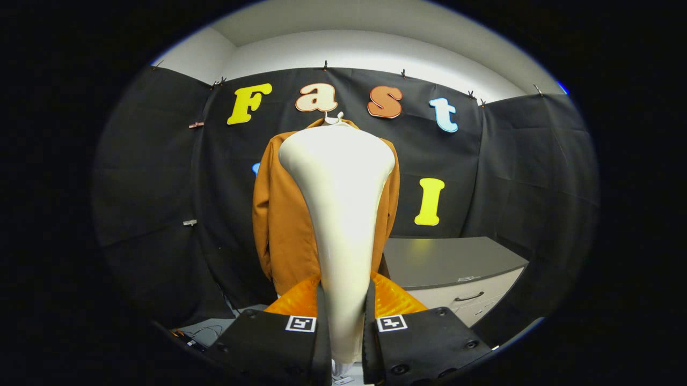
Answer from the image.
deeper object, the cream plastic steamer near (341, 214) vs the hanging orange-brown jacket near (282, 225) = hanging orange-brown jacket
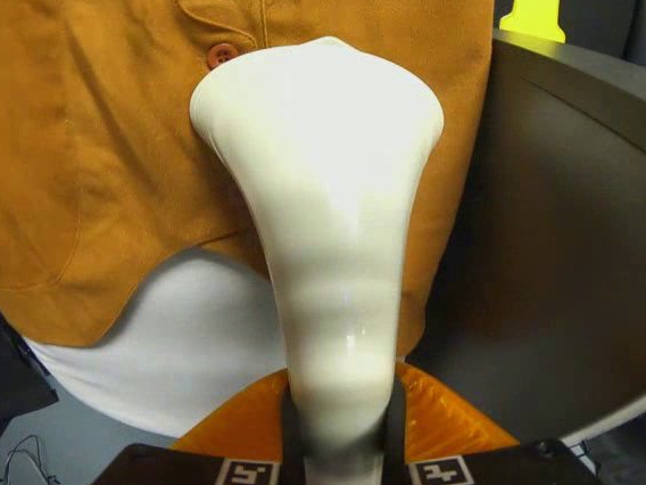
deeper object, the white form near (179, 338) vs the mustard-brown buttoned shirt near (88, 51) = white form
